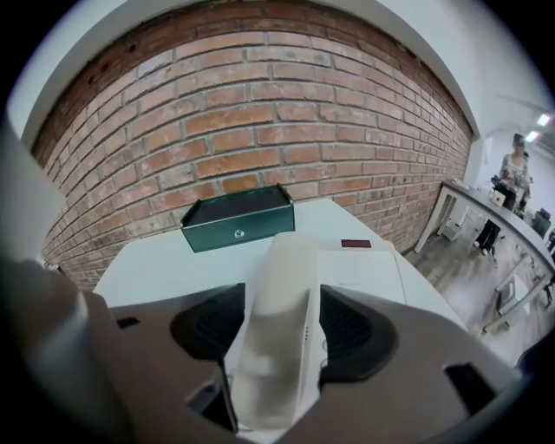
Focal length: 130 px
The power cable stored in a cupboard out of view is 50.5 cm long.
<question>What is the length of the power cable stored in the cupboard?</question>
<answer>50.5 cm</answer>
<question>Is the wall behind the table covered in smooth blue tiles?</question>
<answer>No, it is made of reddish-brown bricks.</answer>
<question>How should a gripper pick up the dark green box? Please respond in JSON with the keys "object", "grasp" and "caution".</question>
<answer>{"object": "dark green box", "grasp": "hold it firmly by two opposite sides", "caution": "keep it level while lifting in case it has contents"}</answer>
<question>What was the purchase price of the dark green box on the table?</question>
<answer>The photo cannot show its price.</answer>
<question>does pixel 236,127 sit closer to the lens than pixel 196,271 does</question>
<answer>no</answer>
